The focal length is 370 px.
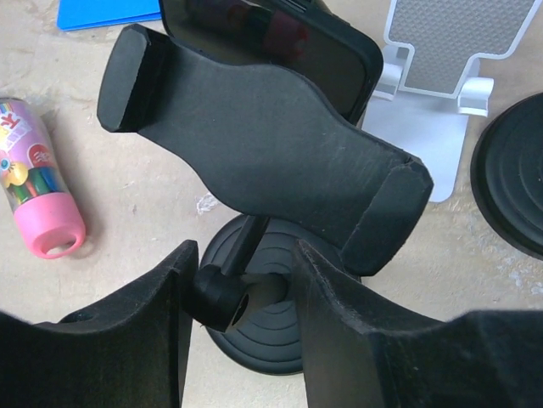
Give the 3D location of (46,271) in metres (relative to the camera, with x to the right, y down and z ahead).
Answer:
(-0.182, 0.055, 0.285)

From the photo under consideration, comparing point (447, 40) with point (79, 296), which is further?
point (79, 296)

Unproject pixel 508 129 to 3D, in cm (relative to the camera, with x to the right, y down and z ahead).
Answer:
(15.0, -4.7, 24.2)

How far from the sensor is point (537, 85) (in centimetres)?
25.8

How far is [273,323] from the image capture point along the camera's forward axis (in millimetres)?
238

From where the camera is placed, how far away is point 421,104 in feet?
0.851

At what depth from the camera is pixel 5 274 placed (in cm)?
28.9

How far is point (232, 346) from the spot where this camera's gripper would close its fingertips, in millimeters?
121

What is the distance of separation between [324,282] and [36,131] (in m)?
0.278

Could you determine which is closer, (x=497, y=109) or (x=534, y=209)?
(x=534, y=209)

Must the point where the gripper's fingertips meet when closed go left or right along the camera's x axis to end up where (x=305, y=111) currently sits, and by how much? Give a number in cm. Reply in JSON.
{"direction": "right", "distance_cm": 1.9}

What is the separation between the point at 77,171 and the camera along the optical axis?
11.72 inches

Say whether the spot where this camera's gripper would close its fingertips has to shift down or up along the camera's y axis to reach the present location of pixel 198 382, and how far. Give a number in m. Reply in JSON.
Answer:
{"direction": "down", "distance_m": 0.106}

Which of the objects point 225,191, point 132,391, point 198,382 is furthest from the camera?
point 198,382

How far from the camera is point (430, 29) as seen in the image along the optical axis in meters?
0.199

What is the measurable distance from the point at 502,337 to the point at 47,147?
1.053 ft

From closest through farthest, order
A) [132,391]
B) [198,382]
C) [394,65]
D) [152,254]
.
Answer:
[132,391] < [394,65] < [198,382] < [152,254]

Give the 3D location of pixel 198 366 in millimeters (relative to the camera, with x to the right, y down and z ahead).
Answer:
(-51, 114, 253)

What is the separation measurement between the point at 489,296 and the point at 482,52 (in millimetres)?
145

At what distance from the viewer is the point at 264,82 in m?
0.086

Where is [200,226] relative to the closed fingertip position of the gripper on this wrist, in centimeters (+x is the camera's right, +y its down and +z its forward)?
(-4.2, -0.1, 12.4)

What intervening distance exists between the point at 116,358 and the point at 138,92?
5.9 centimetres

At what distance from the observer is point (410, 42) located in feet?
0.678

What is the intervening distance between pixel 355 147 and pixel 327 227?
1.9 centimetres

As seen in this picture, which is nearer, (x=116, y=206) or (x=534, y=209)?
(x=534, y=209)

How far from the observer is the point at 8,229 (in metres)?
0.297

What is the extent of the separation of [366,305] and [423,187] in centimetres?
3.0
